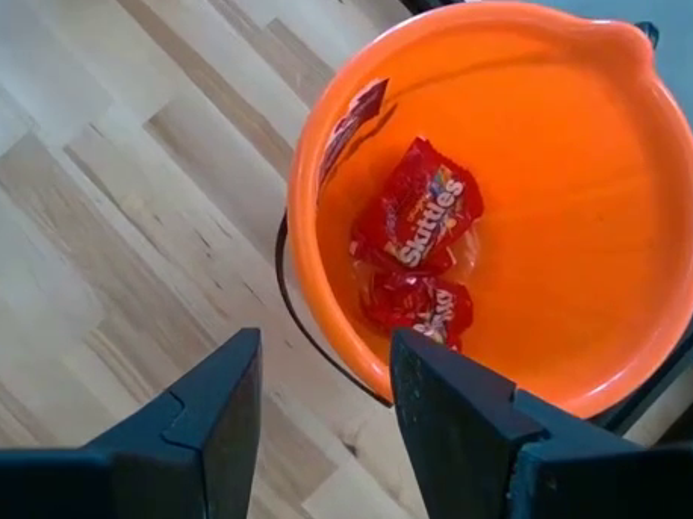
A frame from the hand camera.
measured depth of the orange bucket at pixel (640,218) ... 21.3 cm
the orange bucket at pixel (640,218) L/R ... right
